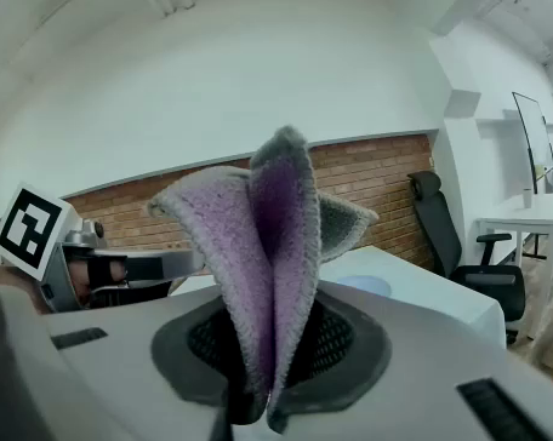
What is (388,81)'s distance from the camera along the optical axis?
873 mm

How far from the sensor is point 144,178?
1043 millimetres

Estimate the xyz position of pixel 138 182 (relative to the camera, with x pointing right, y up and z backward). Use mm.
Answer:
(-924, 223, -1045)

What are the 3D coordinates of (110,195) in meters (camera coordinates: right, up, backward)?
(-1.184, 0.128, -1.048)

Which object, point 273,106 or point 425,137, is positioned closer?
point 273,106

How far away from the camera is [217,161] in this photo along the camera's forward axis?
97.2cm

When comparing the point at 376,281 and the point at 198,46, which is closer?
the point at 376,281

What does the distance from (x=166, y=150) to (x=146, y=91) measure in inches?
18.45

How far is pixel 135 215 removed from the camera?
107.3cm

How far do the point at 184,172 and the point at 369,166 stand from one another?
46.30 inches

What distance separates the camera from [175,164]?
2.977ft

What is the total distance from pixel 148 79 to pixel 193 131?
554mm

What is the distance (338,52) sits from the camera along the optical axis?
848 mm

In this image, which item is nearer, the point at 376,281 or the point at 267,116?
the point at 376,281

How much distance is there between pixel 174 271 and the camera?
157mm

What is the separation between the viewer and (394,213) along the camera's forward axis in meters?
1.101

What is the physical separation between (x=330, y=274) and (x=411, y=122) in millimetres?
1061
